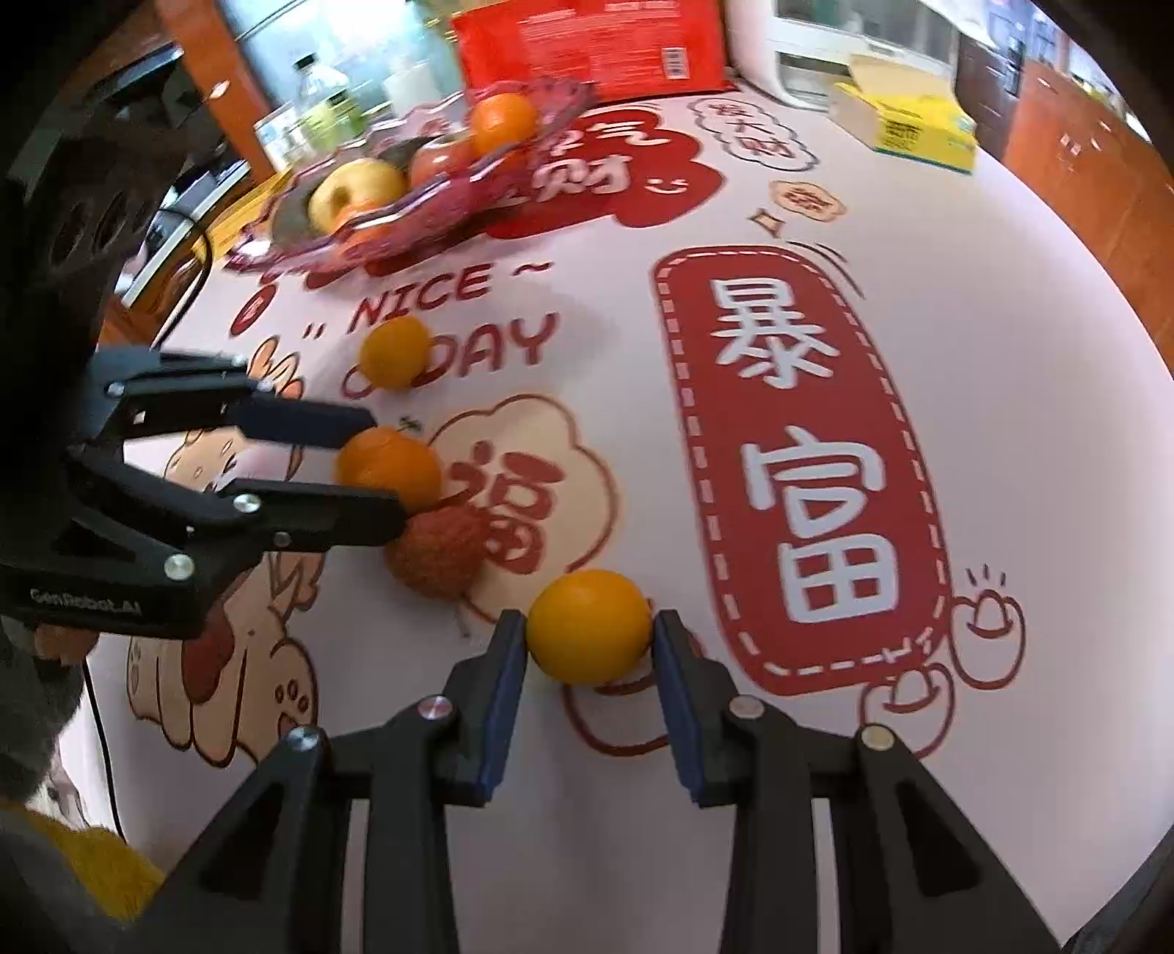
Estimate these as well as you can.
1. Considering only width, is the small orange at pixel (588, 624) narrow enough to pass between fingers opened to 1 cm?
nope
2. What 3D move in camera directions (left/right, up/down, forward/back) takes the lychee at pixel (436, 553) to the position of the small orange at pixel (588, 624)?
right by 4.7 cm, down by 1.4 cm, back by 2.5 cm
